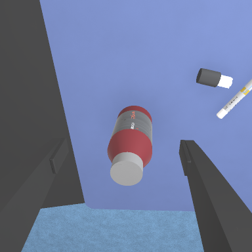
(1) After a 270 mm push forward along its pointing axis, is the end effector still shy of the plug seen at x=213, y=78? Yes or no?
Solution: No
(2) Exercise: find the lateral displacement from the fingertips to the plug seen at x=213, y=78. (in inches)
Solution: Right by 3.6 in
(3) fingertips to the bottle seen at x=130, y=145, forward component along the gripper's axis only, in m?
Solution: Around 0.062 m
